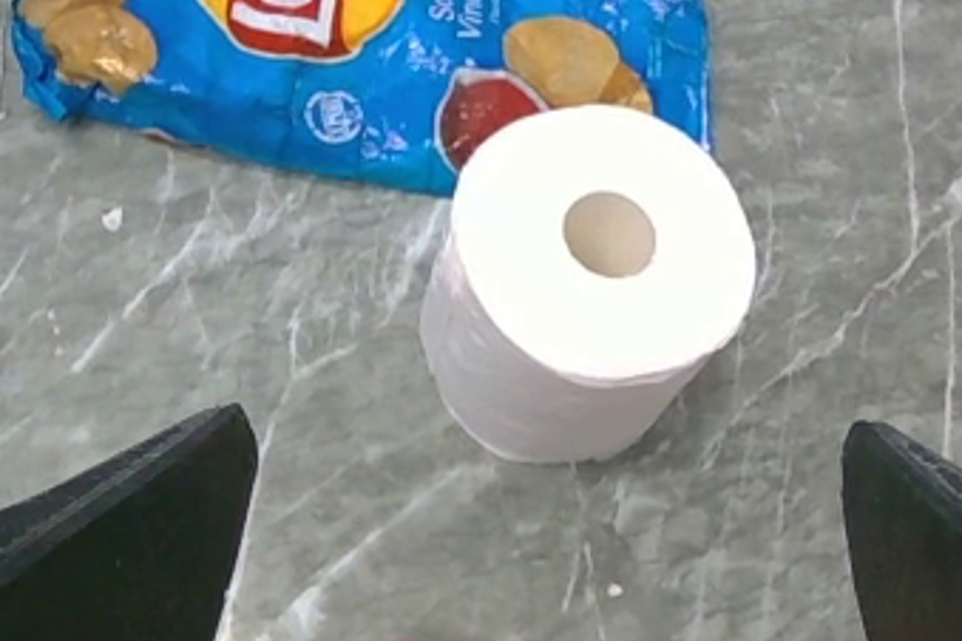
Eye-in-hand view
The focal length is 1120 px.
- In a horizontally flipped print of this photo, which half, left or right, should you tell a friend to check for the part of the blue chip bag at (253,4)?
= right
- To push the blue chip bag at (253,4) off the farther of the photo's left and right edges, which side of it do I poke, right or left?
= left
